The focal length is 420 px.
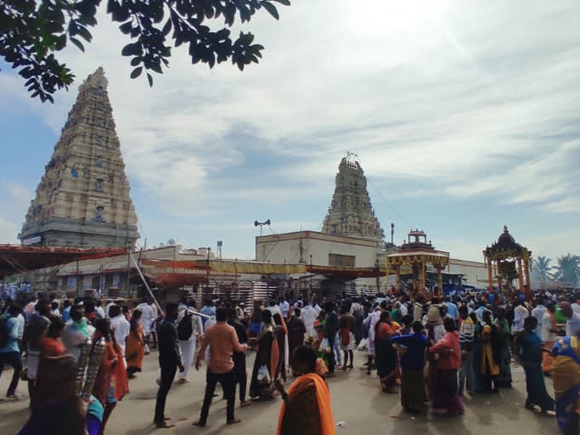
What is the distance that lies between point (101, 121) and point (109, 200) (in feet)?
26.8

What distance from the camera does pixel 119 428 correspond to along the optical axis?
565 cm

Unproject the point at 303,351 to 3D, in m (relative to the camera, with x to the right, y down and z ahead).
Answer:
(0.12, 1.17, 3.68)

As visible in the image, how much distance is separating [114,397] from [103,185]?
3806 centimetres

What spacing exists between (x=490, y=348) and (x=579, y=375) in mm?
2664

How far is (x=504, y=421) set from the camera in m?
6.24

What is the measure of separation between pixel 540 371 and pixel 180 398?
5.83 m

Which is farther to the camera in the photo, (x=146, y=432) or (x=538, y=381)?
(x=538, y=381)

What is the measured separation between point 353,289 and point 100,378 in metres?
27.5

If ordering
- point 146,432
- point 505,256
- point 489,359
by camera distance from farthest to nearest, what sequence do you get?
point 505,256
point 489,359
point 146,432

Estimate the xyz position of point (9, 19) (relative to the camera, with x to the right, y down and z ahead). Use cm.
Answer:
(-257, -181, 378)

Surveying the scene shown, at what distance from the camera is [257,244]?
36.7 m

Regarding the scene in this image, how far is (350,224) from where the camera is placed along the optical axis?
54216 mm

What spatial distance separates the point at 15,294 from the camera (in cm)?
2348

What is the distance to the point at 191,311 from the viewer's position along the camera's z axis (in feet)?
27.4

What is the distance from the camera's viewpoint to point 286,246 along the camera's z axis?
112 ft

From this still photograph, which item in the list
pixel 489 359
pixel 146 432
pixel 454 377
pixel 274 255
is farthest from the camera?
pixel 274 255

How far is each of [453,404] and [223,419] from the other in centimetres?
347

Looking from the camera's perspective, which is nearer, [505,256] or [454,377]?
[454,377]

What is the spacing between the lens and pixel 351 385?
8.41 metres

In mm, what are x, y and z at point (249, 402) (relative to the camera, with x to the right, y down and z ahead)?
(-677, 3059, 6929)

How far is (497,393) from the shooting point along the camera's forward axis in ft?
25.5

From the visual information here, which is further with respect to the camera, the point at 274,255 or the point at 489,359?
the point at 274,255
